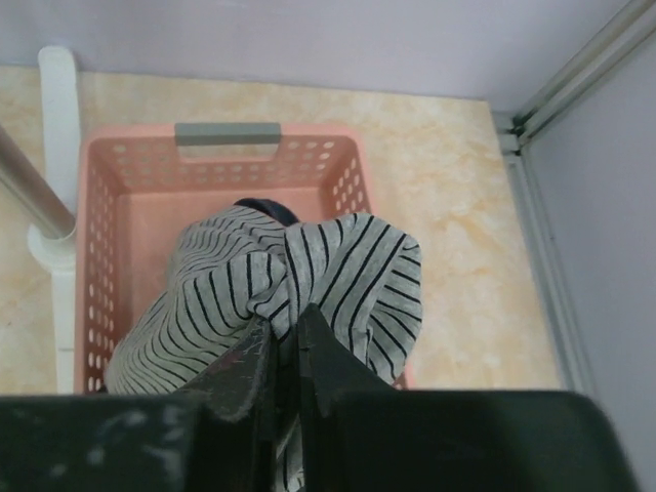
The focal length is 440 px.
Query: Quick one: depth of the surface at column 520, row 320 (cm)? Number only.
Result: 43.4
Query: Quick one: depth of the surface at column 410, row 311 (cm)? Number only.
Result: 14.9
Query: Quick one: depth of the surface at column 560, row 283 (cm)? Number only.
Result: 50.6
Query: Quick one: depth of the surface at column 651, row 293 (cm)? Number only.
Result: 42.3
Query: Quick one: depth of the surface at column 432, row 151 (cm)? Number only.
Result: 48.1
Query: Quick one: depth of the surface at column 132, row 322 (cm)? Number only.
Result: 34.3
